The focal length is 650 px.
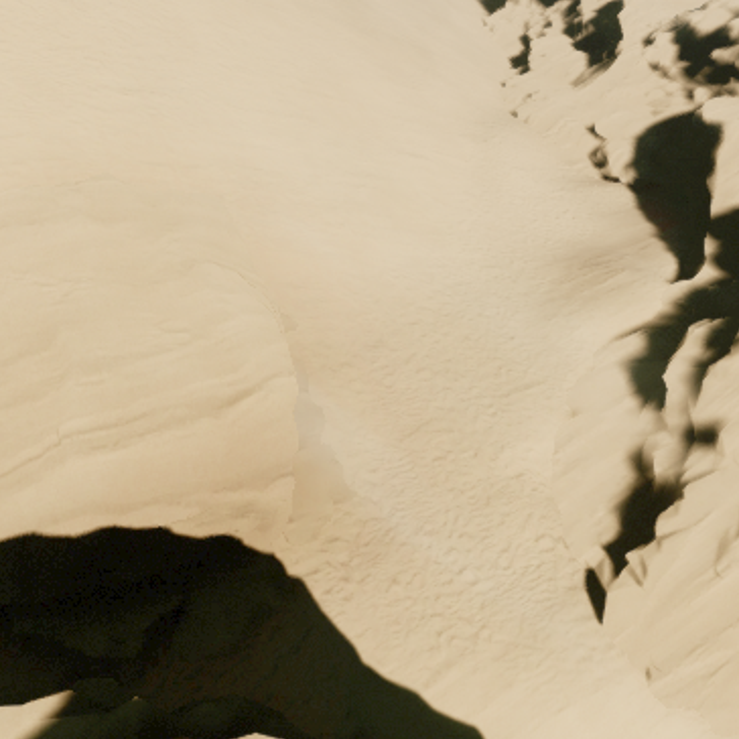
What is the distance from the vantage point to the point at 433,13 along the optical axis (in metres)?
56.2

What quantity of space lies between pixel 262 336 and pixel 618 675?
13.4 m

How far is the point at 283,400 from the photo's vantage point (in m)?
17.2

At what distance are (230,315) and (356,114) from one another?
19378 millimetres

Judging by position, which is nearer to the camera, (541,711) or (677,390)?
(541,711)

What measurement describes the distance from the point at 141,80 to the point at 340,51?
13.7 metres

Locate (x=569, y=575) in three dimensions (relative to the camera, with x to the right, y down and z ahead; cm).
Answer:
(618, 628, 1947)

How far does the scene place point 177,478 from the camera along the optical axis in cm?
1628

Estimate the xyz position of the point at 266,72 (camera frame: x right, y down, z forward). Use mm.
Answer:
(-4630, -13991, 30851)

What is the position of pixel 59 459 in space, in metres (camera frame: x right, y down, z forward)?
(-6.41, 1.86, 14.94)

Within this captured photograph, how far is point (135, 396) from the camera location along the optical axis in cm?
1587

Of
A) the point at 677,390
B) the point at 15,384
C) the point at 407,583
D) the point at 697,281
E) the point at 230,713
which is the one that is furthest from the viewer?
the point at 697,281

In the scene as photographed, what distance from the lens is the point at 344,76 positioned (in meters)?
34.3

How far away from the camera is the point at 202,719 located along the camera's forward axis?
7958mm

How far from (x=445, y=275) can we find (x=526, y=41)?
132ft

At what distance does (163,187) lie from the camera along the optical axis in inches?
950

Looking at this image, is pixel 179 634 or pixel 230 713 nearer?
pixel 230 713

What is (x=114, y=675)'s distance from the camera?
628 inches

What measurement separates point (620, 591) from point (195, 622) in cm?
1148

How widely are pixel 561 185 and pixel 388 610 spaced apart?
93.6ft

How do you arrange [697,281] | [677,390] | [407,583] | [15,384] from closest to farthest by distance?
[15,384]
[407,583]
[677,390]
[697,281]

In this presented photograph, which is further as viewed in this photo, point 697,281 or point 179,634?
point 697,281

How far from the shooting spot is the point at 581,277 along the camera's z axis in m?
29.6
